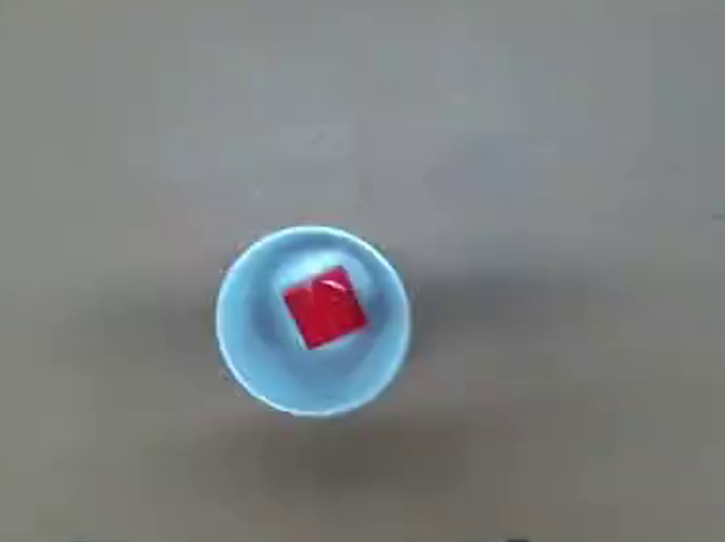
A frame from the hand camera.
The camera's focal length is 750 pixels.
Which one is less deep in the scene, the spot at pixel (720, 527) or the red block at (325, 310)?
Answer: The red block at (325, 310)
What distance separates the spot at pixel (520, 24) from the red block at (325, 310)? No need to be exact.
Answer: 17cm
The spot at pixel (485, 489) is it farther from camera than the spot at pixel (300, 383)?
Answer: Yep
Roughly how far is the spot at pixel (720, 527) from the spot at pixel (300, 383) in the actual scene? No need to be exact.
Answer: 24cm
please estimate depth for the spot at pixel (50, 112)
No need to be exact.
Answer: 37cm
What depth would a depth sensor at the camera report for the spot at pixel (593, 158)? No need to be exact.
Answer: 37cm
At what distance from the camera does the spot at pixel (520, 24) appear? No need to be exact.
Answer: 37cm
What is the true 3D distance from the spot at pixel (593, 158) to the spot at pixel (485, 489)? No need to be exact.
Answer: 18cm
